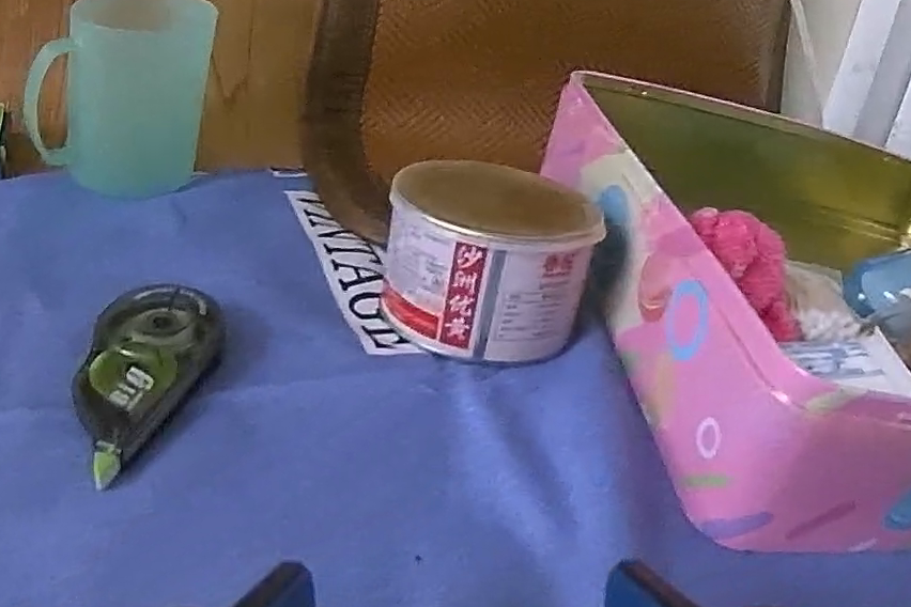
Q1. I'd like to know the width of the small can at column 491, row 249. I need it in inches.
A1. 3.0

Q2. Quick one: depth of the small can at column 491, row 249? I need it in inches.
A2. 10.8

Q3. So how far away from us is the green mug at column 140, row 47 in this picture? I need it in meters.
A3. 0.332

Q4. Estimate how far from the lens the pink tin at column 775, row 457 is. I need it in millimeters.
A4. 224

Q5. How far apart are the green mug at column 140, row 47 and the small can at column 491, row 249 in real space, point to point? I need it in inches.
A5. 8.3

